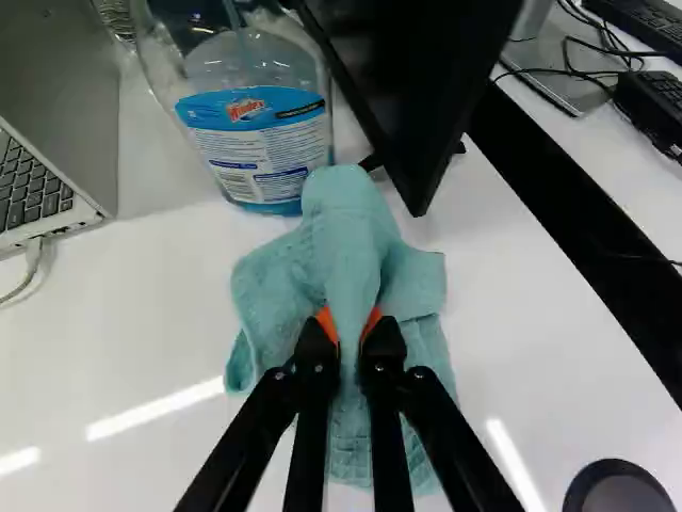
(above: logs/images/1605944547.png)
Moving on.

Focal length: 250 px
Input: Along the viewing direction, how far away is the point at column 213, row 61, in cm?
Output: 13.6 cm
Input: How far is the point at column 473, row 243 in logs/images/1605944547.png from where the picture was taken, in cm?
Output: 24.3 cm
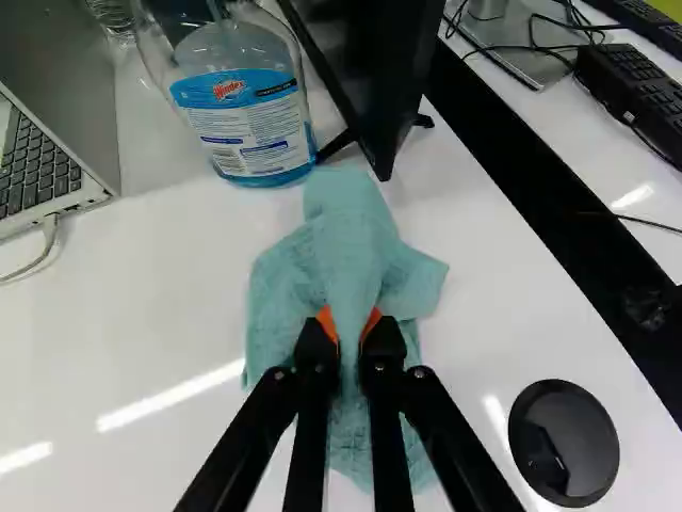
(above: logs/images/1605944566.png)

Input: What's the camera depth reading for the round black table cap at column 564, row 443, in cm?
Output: 19.1 cm
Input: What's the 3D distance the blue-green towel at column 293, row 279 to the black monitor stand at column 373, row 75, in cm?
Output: 15.7 cm
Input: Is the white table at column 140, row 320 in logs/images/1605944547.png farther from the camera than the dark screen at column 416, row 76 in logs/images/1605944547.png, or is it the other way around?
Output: The white table
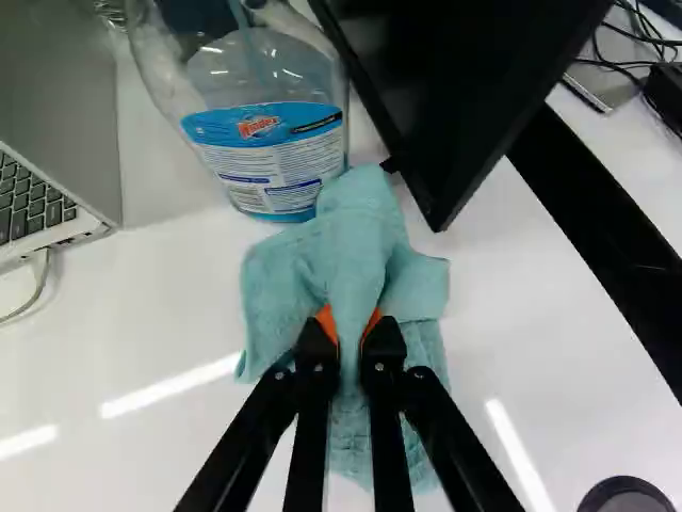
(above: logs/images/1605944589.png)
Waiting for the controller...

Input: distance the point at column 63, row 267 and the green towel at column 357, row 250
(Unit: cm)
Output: 27.9 cm
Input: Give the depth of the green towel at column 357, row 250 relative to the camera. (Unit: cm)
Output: 16.4 cm
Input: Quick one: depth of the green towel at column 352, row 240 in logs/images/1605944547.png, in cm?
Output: 16.5 cm
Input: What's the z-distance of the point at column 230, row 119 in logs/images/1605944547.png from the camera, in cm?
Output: 15.8 cm
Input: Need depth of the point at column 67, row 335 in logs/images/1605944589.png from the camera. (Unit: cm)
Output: 20.8 cm
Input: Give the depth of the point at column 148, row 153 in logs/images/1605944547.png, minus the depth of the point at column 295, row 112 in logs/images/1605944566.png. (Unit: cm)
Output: 7.0 cm
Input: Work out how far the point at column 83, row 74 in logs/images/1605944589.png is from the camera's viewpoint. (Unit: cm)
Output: 24.3 cm
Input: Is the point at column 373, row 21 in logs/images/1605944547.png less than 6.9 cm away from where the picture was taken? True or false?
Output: False
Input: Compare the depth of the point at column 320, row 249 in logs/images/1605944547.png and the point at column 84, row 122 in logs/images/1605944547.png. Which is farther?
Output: The point at column 84, row 122 in logs/images/1605944547.png
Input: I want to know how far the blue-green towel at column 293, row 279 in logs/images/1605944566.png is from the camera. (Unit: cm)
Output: 19.3 cm
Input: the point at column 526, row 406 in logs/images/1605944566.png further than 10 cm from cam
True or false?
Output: True
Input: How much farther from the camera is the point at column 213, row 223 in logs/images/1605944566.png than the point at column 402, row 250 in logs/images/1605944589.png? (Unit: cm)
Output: 8.2 cm
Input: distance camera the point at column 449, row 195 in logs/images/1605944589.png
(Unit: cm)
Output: 16.2 cm
